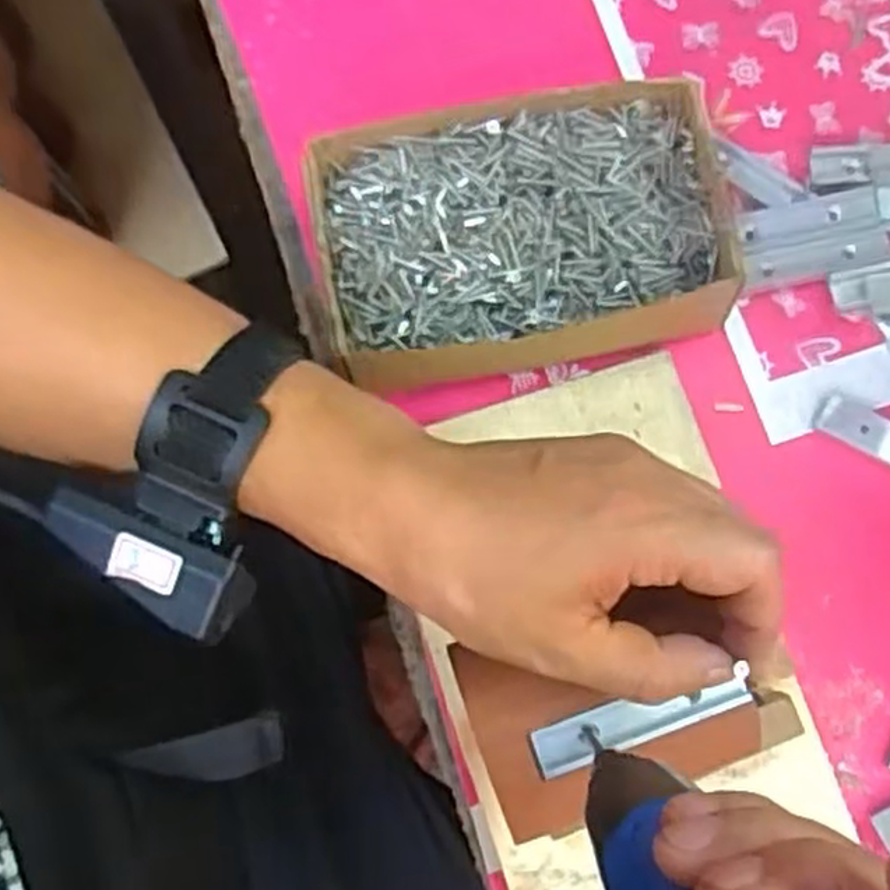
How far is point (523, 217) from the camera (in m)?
0.426
